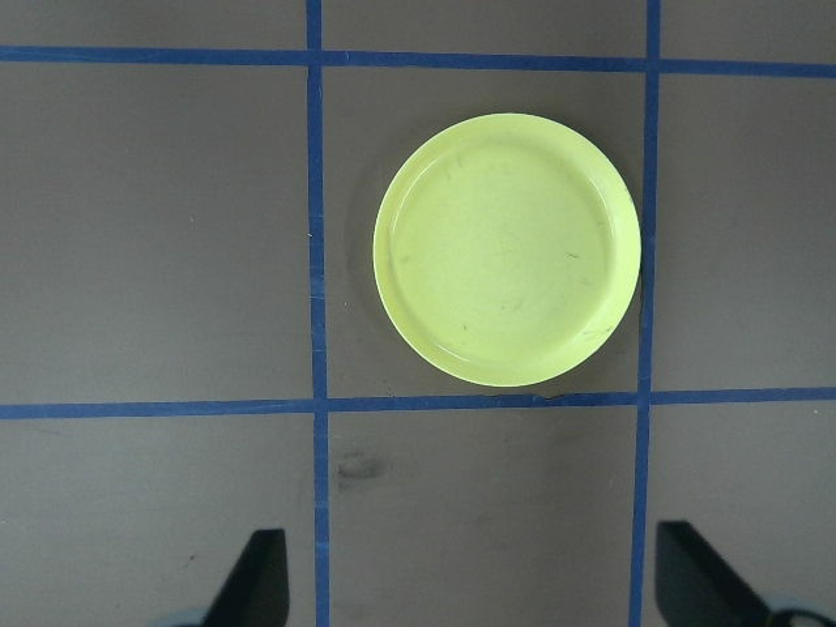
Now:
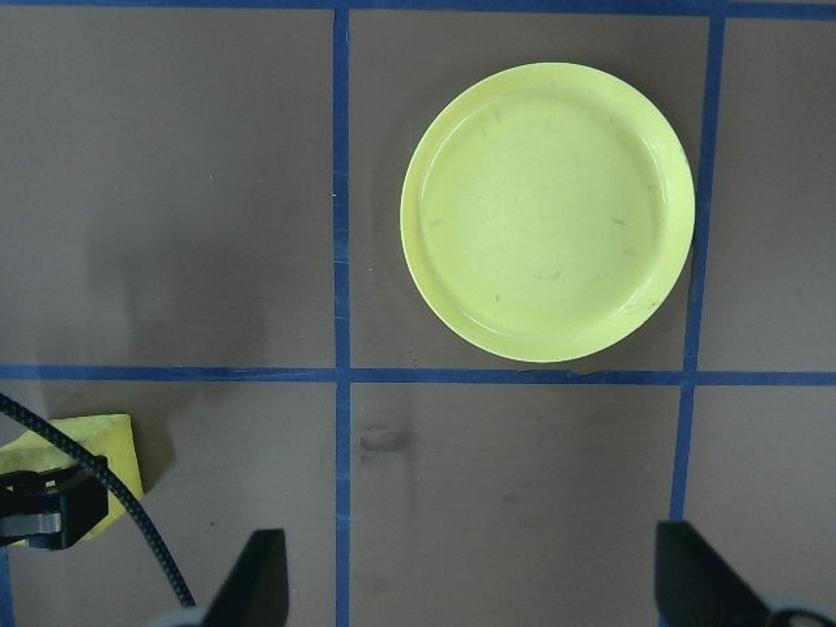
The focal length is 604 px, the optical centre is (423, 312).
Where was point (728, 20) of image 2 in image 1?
[661, 75]
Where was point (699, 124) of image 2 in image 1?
[641, 167]
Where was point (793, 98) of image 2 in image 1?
[722, 143]
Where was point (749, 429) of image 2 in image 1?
[701, 444]
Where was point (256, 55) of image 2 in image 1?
[236, 107]
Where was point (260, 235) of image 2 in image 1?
[240, 274]
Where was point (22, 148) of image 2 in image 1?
[8, 194]
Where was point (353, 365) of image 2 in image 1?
[330, 395]
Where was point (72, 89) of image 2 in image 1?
[58, 139]
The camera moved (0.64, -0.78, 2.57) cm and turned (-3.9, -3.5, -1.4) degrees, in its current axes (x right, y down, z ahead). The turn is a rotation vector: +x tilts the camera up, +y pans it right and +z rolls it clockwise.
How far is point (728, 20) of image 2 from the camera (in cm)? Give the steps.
Match in image 1: (661, 75)
Lens distortion: small
Corrected for the turn = (661, 75) rotated by (3.9, 3.5, 1.4) degrees = (719, 26)
Disparity in x = 719 - 728 = -9 px, too small to triangulate
Depth ≈ 38.2 cm
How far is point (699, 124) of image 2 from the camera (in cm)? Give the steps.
Match in image 1: (641, 167)
Lens distortion: small
Corrected for the turn = (641, 167) rotated by (3.9, 3.5, 1.4) degrees = (693, 125)
Disparity in x = 693 - 699 = -6 px, too small to triangulate
Depth ≈ 39.2 cm
